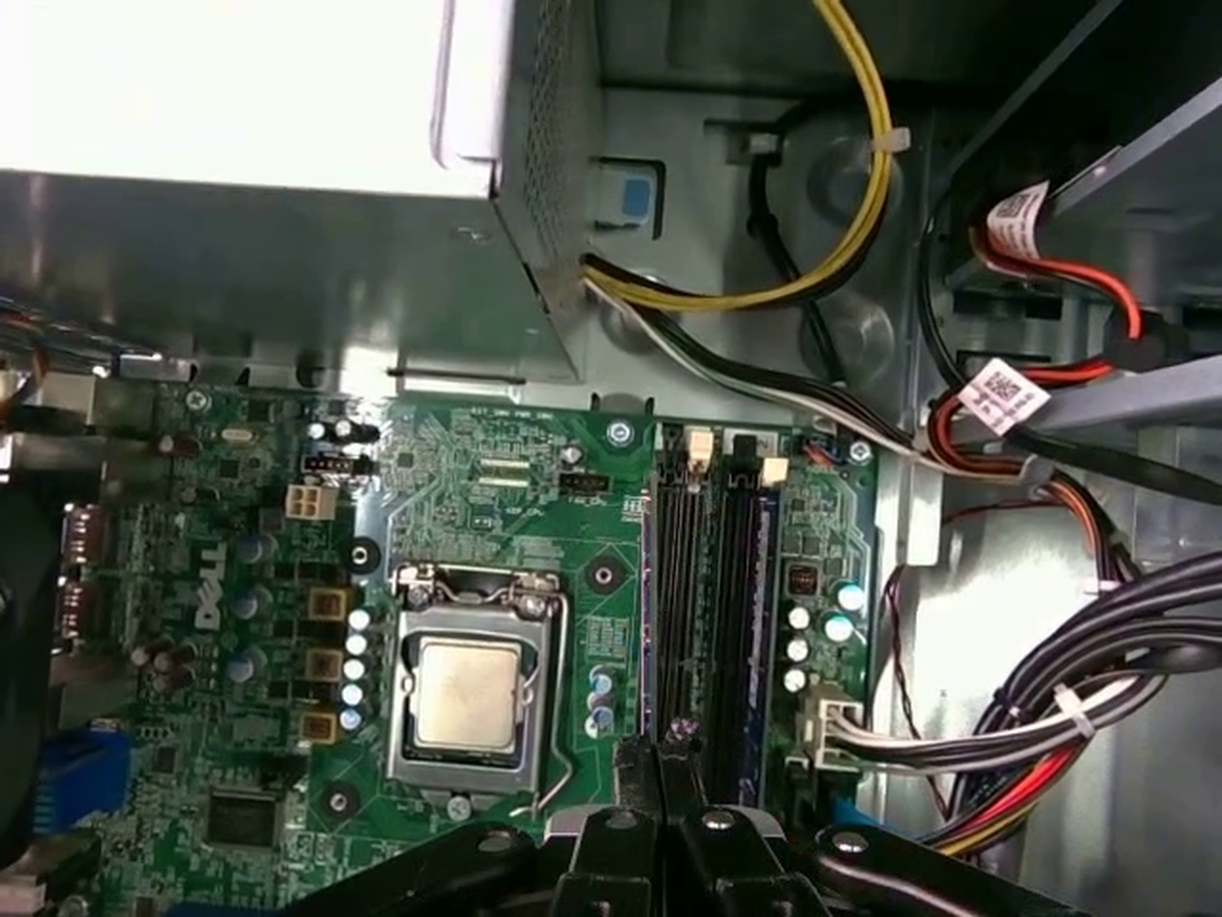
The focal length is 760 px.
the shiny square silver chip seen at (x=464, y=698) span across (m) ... 0.031
